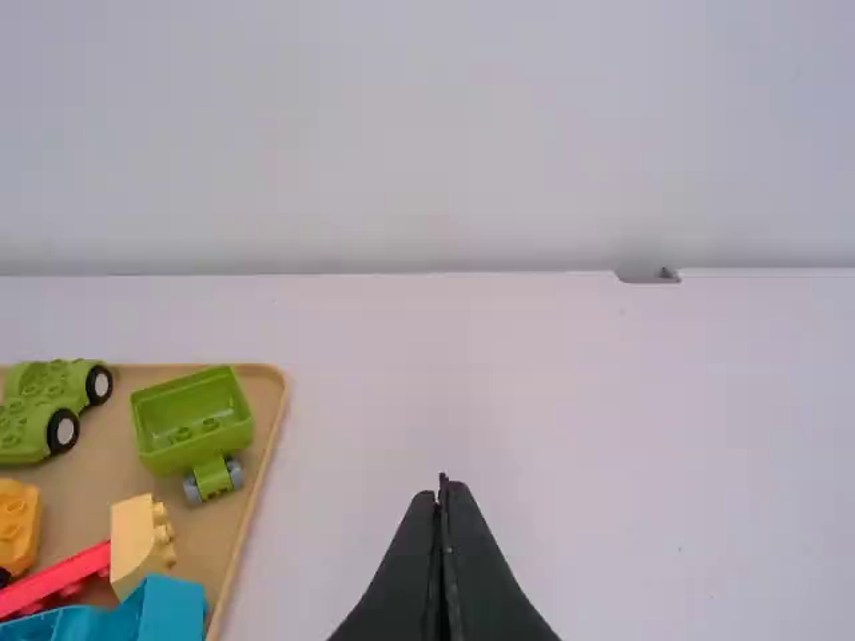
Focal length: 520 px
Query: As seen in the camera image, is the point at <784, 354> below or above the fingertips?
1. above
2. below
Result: 1
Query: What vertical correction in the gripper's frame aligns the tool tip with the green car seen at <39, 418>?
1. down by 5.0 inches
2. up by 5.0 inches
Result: 1
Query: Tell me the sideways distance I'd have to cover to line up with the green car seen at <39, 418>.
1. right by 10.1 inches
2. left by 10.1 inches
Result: 2
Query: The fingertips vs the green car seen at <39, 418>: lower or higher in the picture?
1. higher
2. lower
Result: 2
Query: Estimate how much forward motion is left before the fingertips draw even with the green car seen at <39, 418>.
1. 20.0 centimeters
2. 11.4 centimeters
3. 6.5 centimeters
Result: 1
